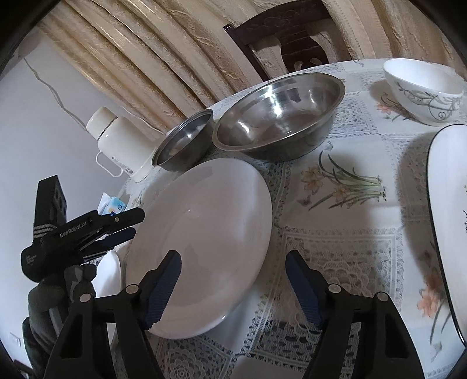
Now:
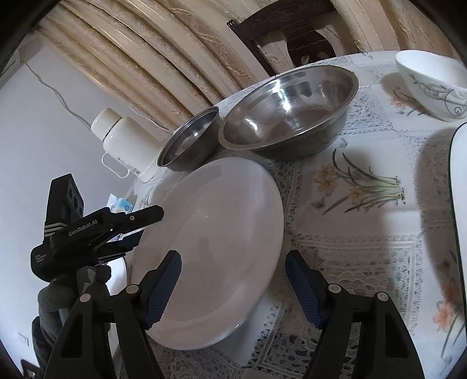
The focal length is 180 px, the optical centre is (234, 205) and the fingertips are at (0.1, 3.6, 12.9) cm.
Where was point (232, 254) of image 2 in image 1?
[224, 247]
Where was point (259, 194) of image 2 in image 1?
[250, 193]
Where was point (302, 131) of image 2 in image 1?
[291, 134]
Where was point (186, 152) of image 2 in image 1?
[180, 153]
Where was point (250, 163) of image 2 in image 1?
[241, 163]
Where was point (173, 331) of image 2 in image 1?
[168, 321]
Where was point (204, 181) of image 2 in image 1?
[198, 180]
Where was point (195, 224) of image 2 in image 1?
[187, 223]
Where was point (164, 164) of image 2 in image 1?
[158, 164]
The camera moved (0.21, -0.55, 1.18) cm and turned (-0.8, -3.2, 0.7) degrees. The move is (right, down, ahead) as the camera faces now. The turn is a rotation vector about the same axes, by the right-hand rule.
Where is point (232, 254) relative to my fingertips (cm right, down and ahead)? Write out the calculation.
Same point in image 1: (224, 247)
Lens distortion: small
Without the rotation = (224, 247) rotated by (0.8, 3.2, -0.7) degrees = (235, 244)
Shift in y = 244 - 254 = -10 px
Pixels from centre = 244 - 205 = 39 px
Depth = (focal length * move down - pixels from centre * move ahead) / shift = (180 * (-0.55) - 39 * 1.18) / (-10) = (-99 - 46.02) / (-10) = -145.02 / (-10) = 14.5 cm
Right of the camera: about -0.2 cm
Down from the camera: about 4.1 cm
Offset = (right, down, depth) - fingertips = (-0.2, 4.1, 14.5) - (0.1, 3.6, 12.9) = (-0.3, 0.5, 1.6) cm
Between the fingers? maybe
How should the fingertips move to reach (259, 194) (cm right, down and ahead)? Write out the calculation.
Same point in image 1: (250, 193)
Lens distortion: small
Without the rotation = (250, 193) rotated by (0.8, 3.2, -0.7) degrees = (260, 190)
Shift in y = 190 - 194 = -4 px, too small to triangulate
Estimated depth: about 14.5 cm
Right of the camera = (x - centre x) * depth / focal length = (259 - 234) * 14.5 / 180 = 2.0 cm
Down from the camera = (y - centre y) * depth / focal length = (194 - 205) * 14.5 / 180 = -0.9 cm
Offset = (right, down, depth) - fingertips = (2.0, -0.9, 14.5) - (0.1, 3.6, 12.9) = (1.9, -4.5, 1.6) cm
Between the fingers? no
